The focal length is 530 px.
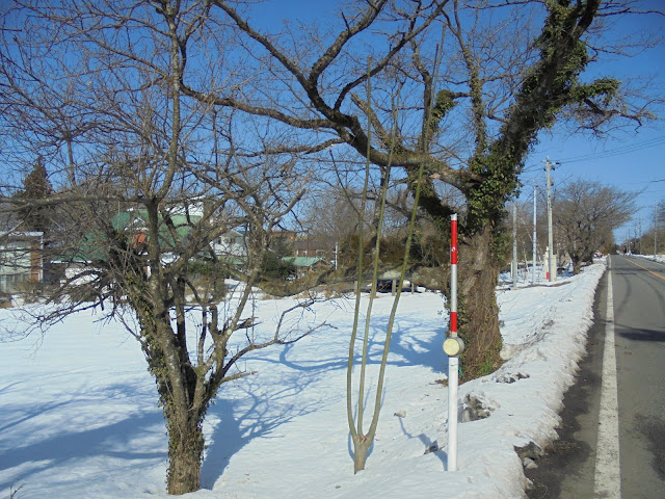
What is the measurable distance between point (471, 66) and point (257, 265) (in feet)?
19.0

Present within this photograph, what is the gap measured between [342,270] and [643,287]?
819 inches

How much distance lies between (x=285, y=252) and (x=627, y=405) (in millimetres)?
4953

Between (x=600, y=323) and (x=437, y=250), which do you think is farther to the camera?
(x=600, y=323)

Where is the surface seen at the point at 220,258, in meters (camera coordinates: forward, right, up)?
(7.20, -1.53, -0.12)

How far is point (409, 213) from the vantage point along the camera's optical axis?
10023 mm

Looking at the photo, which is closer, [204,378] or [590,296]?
[204,378]

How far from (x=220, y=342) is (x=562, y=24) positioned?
629 centimetres

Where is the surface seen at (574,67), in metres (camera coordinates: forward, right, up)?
(8.15, 3.75, 2.83)

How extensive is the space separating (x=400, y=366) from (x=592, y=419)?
7.65 metres

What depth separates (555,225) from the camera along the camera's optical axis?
48562 mm

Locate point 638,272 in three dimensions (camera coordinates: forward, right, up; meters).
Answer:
(39.19, 22.83, -1.74)

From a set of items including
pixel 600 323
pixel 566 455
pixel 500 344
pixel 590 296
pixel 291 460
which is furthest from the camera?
pixel 590 296

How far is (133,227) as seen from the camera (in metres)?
6.18

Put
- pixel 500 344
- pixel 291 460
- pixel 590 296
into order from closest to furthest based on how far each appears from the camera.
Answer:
pixel 291 460, pixel 500 344, pixel 590 296

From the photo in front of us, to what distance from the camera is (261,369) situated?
14.9 m

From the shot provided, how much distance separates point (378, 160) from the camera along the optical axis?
26.8 ft

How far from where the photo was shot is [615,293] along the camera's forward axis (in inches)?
838

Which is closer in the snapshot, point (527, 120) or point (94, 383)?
point (527, 120)

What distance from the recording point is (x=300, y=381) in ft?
43.9

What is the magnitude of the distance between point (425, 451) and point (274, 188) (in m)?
3.65

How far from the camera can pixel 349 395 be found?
5.50 meters

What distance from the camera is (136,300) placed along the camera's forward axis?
6.38 metres
